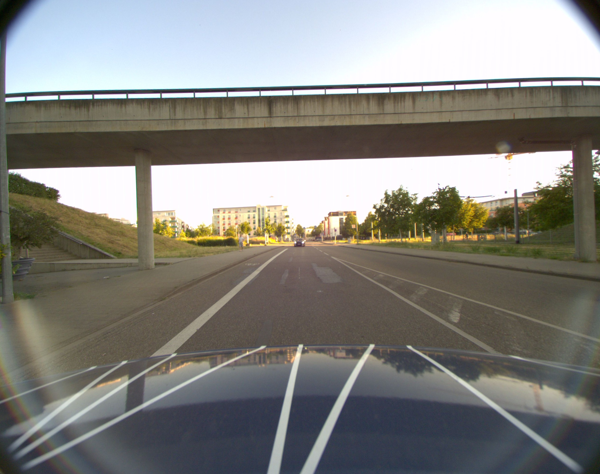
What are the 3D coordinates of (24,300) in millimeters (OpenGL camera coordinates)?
(-7051, -1561, -5369)

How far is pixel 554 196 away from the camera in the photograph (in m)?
22.3

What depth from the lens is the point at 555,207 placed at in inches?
897

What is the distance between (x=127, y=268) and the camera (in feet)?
37.1

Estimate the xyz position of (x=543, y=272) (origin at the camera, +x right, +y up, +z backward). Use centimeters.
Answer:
(959, -130, -833)

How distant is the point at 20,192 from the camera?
57.8 ft

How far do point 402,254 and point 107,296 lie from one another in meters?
17.2

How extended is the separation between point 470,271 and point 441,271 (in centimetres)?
104

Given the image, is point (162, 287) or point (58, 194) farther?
point (58, 194)

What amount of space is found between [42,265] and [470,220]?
61.9 m

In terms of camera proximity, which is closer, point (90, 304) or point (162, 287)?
point (90, 304)

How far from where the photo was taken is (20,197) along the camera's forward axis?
17.1 m

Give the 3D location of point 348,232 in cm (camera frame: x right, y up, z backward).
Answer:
(1621, 219, -7158)

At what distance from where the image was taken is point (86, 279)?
342 inches

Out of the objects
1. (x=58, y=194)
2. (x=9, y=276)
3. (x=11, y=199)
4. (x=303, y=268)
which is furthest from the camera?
(x=58, y=194)

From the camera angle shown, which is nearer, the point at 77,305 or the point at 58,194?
the point at 77,305

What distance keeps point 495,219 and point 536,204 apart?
6814 mm

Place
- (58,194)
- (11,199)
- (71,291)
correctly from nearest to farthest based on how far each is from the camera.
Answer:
(71,291) < (11,199) < (58,194)

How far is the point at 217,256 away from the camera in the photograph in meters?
16.8

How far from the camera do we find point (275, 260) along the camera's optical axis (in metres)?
14.3

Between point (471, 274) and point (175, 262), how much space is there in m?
15.3

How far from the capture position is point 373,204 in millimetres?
27951

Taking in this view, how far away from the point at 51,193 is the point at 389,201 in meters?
36.9
